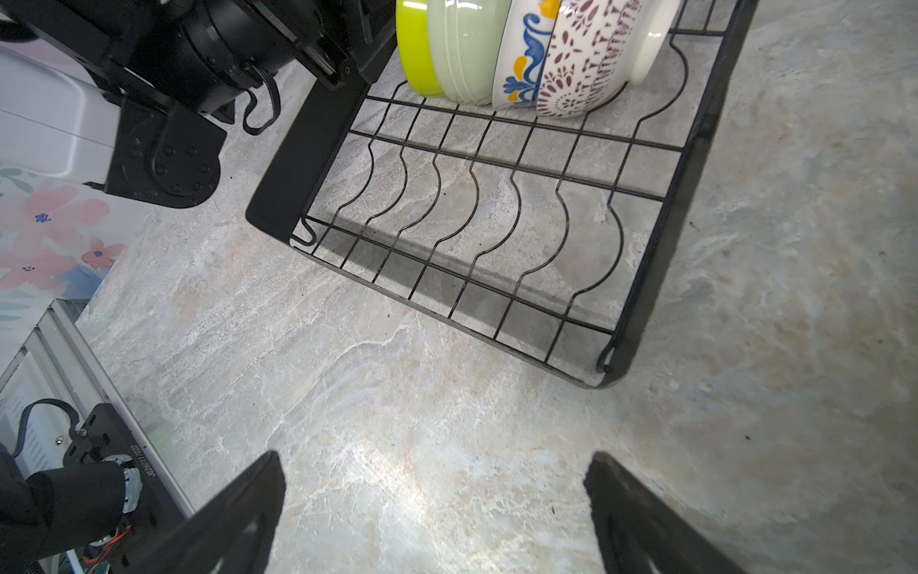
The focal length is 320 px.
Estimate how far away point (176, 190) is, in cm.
21.0
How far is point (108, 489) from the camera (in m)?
0.29
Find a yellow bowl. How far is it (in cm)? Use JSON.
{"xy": [409, 44], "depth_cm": 23.6}
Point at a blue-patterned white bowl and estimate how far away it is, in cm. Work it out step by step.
Location: (530, 20)
Edges: (500, 47), (544, 58)
Apparent size = √((544 − 500)² + (58 − 47)²) = 45 px
Physical size ≈ 2.9 cm
Distance = focal length × physical size / apparent size = 320 × 2.9 / 45 = 20.6 cm
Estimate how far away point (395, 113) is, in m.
0.33
